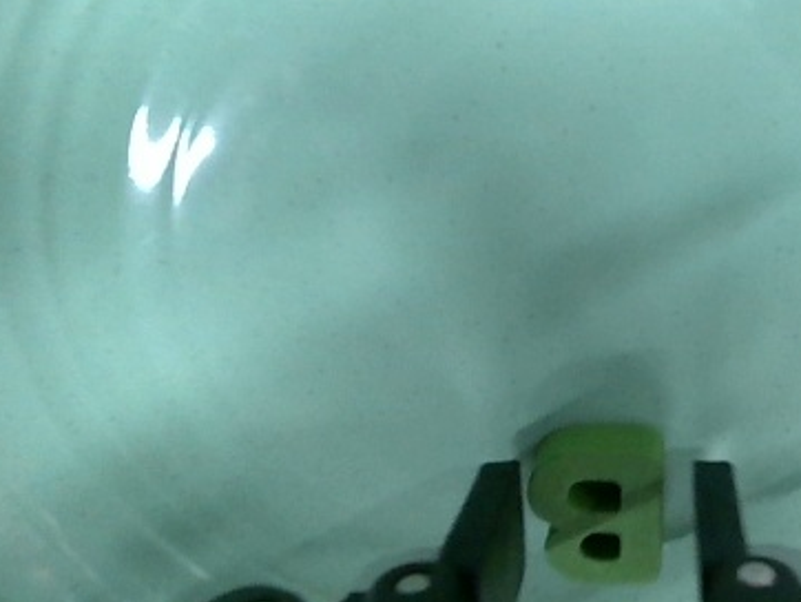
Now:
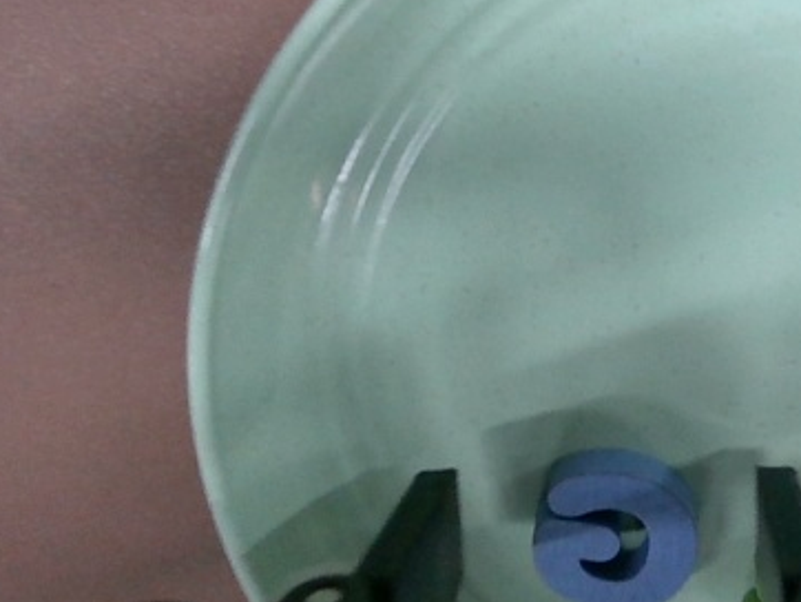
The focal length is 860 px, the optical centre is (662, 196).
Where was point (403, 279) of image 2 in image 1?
[86, 265]
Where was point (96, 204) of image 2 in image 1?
out of view
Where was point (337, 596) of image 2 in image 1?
on the gripper
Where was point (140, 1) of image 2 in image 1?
out of view
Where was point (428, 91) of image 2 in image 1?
[36, 60]
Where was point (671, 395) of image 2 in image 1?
[403, 329]
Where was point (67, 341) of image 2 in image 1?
out of view
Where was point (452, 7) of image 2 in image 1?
out of view
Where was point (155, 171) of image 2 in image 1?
out of view
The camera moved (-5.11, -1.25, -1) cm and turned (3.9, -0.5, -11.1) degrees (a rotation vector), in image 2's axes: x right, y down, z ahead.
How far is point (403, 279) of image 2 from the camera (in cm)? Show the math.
Same point in image 1: (86, 265)
Lens distortion: small
With the camera's turn undone = (86, 265) rotated by (-3.9, 0.5, 11.1) degrees = (87, 212)
Parallax in x = 87 − 403 = -316 px
Pixels from centre = 87 − 662 = -575 px
Depth = (focal length × move right − pixels from centre × move ahead) ÷ parallax = (860 × (-5.11) − (-575) × (-1)) ÷ (-316) = (-4394.6 − 575) ÷ (-316) = -4969.6 ÷ (-316) = 15.7 cm
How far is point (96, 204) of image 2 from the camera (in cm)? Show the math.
Same point in image 1: out of view, so can't triangulate
Estimated depth ≈ 15.5 cm
